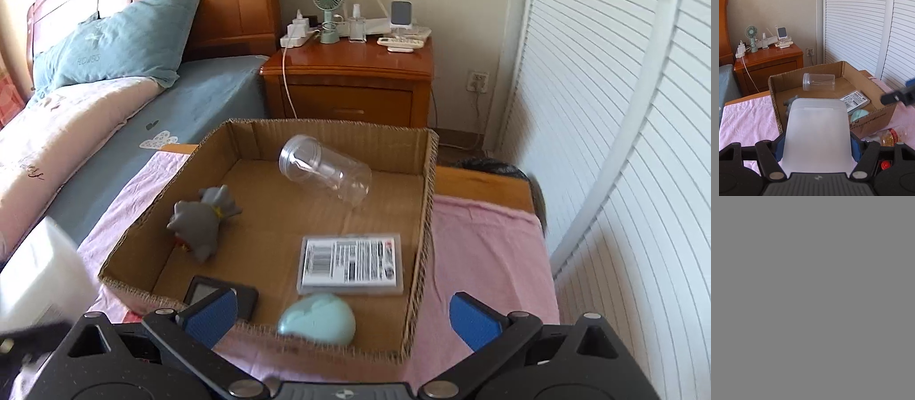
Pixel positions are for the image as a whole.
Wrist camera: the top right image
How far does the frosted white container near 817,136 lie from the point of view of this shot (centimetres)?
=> 12.0
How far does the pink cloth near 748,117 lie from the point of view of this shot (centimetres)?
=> 36.2
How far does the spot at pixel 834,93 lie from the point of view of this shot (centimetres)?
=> 41.5
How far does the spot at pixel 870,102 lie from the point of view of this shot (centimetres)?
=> 37.4
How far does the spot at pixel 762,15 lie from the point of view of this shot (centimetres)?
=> 98.5
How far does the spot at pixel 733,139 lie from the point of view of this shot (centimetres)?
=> 30.2
